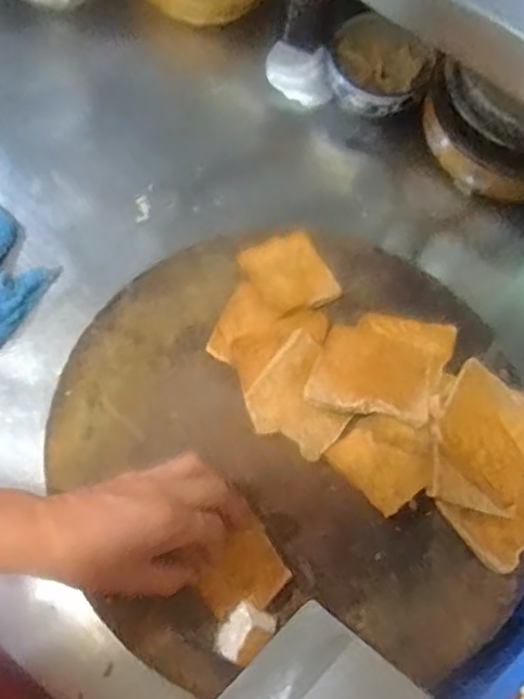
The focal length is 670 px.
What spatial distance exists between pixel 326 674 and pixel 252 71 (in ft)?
2.170

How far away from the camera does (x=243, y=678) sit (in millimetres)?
481

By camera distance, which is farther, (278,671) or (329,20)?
(329,20)

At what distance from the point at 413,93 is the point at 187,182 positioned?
10.55 inches

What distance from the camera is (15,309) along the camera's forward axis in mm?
658

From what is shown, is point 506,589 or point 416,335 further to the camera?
point 416,335

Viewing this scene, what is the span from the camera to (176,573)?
0.475 meters

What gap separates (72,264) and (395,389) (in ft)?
1.175

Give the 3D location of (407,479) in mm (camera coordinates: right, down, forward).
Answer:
(117, 106, 548)

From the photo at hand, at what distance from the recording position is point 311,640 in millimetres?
489

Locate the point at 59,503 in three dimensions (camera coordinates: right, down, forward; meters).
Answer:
(-0.140, 0.106, 0.447)

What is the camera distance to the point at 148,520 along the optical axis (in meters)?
0.449

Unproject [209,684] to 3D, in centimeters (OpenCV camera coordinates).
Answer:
(-3.9, 25.0, 48.3)

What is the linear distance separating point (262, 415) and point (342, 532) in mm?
116

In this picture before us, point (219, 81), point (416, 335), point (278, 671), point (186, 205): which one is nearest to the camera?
point (278, 671)

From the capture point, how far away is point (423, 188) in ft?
2.606

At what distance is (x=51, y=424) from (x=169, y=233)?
0.268m

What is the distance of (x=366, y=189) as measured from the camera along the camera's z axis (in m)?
0.793

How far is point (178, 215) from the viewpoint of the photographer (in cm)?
73.5

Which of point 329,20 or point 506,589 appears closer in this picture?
point 506,589

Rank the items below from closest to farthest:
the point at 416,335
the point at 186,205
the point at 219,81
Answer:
1. the point at 416,335
2. the point at 186,205
3. the point at 219,81

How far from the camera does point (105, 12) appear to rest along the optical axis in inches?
31.89

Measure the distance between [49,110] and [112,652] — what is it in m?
0.582
